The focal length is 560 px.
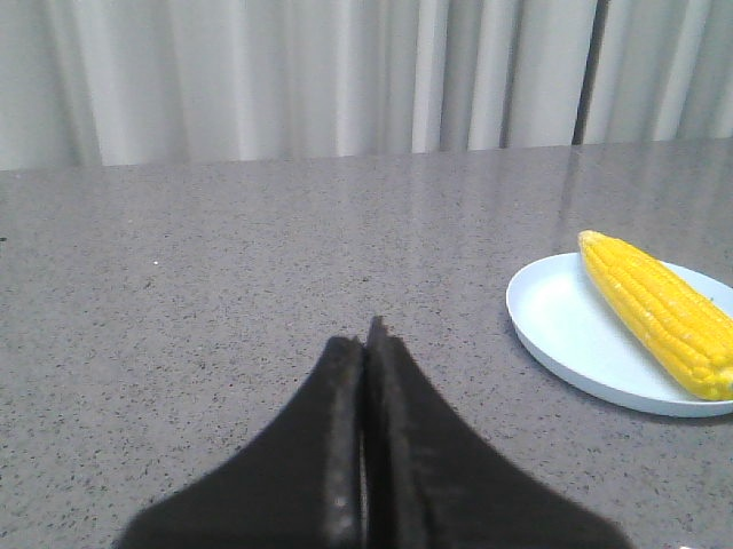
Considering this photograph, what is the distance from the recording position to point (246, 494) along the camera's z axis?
0.208 feet

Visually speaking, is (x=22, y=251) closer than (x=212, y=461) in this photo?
No

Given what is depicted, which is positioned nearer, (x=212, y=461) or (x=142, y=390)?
(x=212, y=461)

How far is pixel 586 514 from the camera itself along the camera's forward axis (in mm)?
62

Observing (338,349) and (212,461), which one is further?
(212,461)

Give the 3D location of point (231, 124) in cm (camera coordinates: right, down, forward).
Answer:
(-17.9, -16.6, 74.5)

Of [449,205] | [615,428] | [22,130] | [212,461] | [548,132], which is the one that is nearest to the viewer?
[212,461]

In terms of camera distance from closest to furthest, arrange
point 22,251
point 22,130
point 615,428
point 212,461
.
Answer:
1. point 212,461
2. point 615,428
3. point 22,251
4. point 22,130

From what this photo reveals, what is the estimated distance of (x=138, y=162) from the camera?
0.74m

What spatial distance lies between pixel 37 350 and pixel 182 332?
0.314 ft

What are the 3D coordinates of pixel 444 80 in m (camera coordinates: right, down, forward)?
(0.107, -0.232, 0.775)

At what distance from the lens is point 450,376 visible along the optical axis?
14.45 inches

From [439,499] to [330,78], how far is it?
0.73m

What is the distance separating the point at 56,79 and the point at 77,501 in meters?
0.59

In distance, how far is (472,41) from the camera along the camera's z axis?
2.492 ft

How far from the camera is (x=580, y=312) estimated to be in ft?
1.41

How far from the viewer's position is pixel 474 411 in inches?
13.39

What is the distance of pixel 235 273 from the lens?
48.5cm

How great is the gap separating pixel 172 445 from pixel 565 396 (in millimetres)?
236

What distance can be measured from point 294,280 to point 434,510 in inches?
16.49

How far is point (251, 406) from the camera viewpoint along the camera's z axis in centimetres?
34.2

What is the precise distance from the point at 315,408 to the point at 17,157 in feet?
2.54

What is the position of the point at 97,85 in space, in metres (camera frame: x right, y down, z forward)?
(-0.329, -0.201, 0.692)
